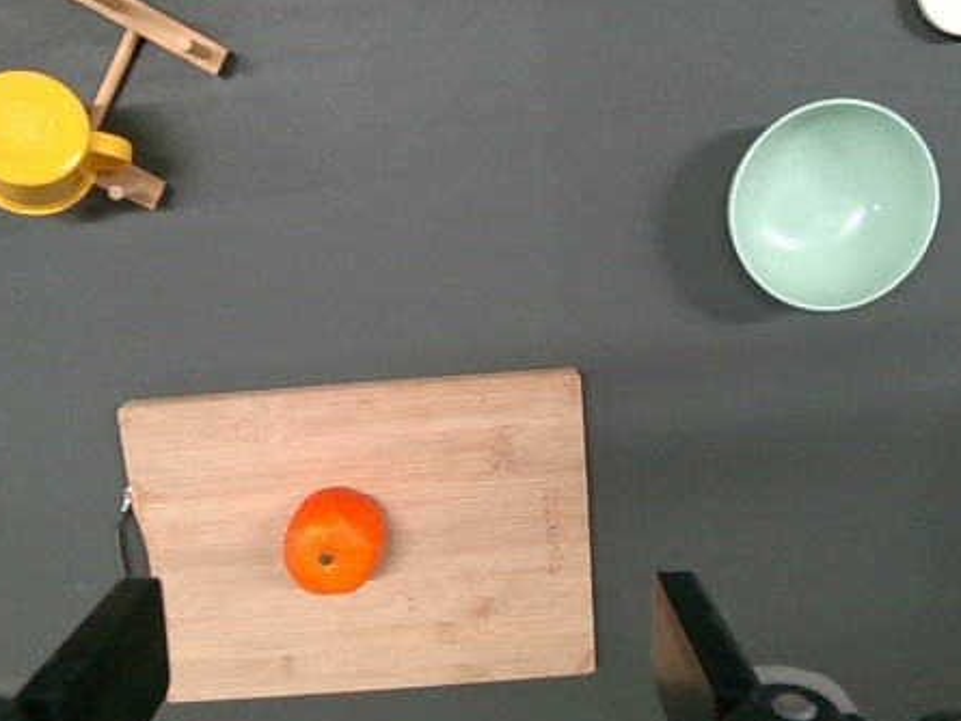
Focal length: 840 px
What does the wooden board located at 471,460 measure across (m)? 0.322 metres.
What does the orange located at 337,532 measure across (m)? 0.069 metres.
